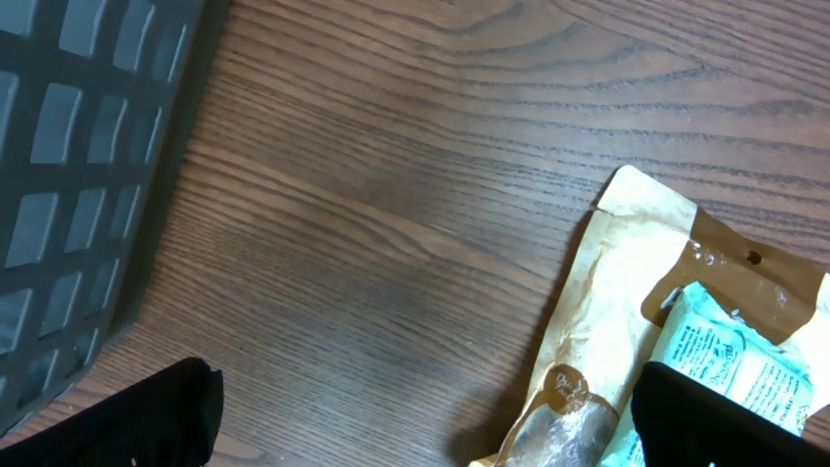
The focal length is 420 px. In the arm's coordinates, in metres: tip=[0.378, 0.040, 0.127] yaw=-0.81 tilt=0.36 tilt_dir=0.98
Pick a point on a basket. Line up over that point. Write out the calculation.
Basket: pixel (78, 155)
Where the gripper would land: (435, 273)
Offset right in the picture ≈ -0.122 m
Offset up in the picture ≈ 0.055 m
Picture right, in the arm's axes = (cos(yaw), sin(yaw)) = (cos(-0.81), sin(-0.81)) = (0.689, -0.724)
Picture up, in the arm's axes = (-sin(yaw), cos(yaw)) = (0.724, 0.689)
Move = offset right * picture right + offset up * picture up = -0.122 * (0.689, -0.724) + 0.055 * (0.724, 0.689) = (-0.044, 0.126) m
New position = tip + move = (0.378, 0.040) + (-0.044, 0.126) = (0.334, 0.166) m
Distance to move = sqrt((-0.044)^2 + 0.126^2) = 0.133 m
Lined up before the move (within 0.02 m)? 0.133 >= 0.02, so no
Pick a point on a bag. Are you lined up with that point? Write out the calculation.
Bag: pixel (610, 299)
Where the gripper would land: (435, 273)
Offset right in the picture ≈ 0.084 m
Offset up in the picture ≈ -0.006 m
Picture right, in the arm's axes = (cos(yaw), sin(yaw)) = (cos(-0.81), sin(-0.81)) = (0.689, -0.724)
Picture up, in the arm's axes = (-sin(yaw), cos(yaw)) = (0.724, 0.689)
Move = offset right * picture right + offset up * picture up = 0.084 * (0.689, -0.724) + (-0.006) * (0.724, 0.689) = (0.054, -0.065) m
New position = tip + move = (0.378, 0.040) + (0.054, -0.065) = (0.432, -0.025) m
Distance to move = sqrt(0.054^2 + (-0.065)^2) = 0.085 m
Lined up (within 0.02 m)? 0.085 >= 0.02, so no
